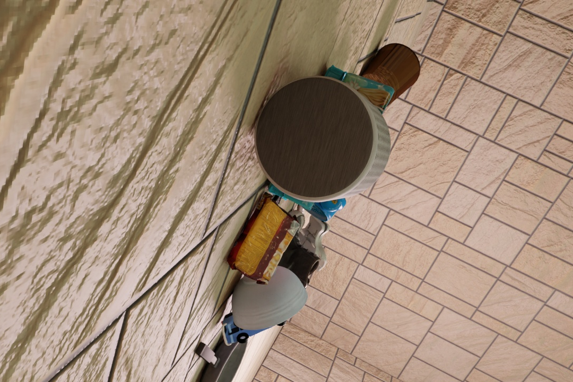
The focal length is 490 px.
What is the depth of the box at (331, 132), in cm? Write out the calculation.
Edge pixels: (255, 140), (390, 140)
True span ≈ 21.6 cm
Span in pixels = 390 - 255 = 135 px
Depth = focal length * true span / span in pixels = 490 * 21.6 / 135 = 78.4 cm
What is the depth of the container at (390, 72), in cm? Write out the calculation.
Edge pixels: (409, 47), (375, 81)
True span ≈ 12.5 cm
Span in pixels = sqrt((409 - 375)^2 + (81 - 47)^2) = 48 px
Depth = focal length * true span / span in pixels = 490 * 12.5 / 48 = 127.6 cm
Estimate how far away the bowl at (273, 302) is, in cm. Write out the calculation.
Edge pixels: (231, 298), (307, 298)
True span ≈ 14.4 cm
Span in pixels = 307 - 231 = 76 px
Depth = focal length * true span / span in pixels = 490 * 14.4 / 76 = 92.8 cm
